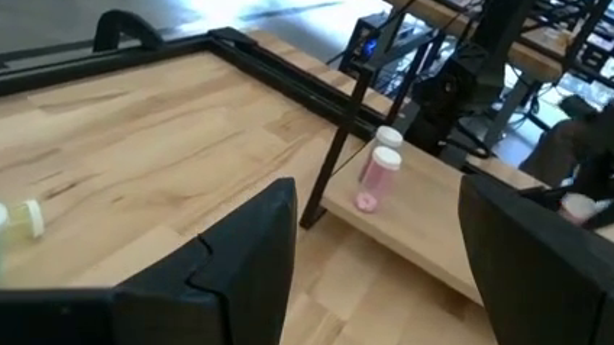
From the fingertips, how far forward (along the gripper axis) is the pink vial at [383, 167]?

286 mm ahead.

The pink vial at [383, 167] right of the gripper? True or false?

True

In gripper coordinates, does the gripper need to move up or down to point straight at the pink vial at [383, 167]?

You'd move down.

